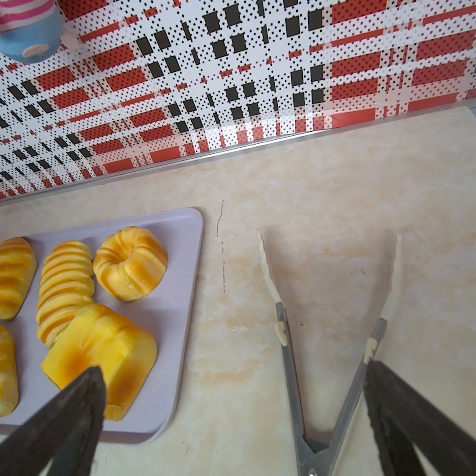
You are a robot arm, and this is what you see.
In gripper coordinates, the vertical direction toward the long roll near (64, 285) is down.
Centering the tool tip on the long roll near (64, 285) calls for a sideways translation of 22.1 cm to the left.
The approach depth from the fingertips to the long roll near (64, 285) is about 22.0 cm.
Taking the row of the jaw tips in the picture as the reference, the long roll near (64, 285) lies above it.
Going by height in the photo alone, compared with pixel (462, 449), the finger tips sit higher.
